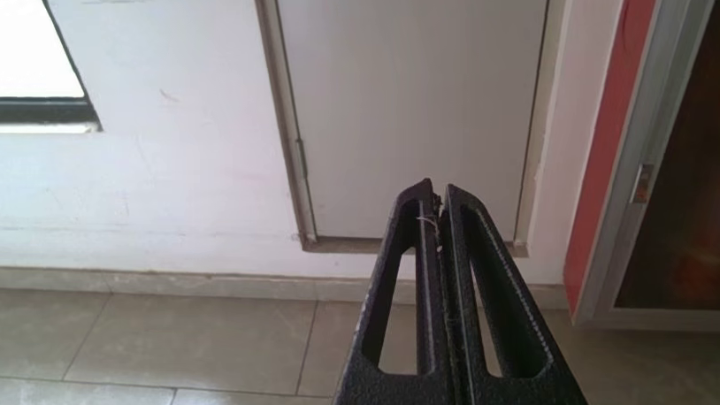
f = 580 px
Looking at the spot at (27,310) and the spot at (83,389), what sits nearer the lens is the spot at (83,389).
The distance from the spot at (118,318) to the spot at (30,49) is 0.72 m.
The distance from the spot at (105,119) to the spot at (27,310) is 0.72 m.
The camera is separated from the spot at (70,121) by 1.35 m.
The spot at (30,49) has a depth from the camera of 1.30 m.
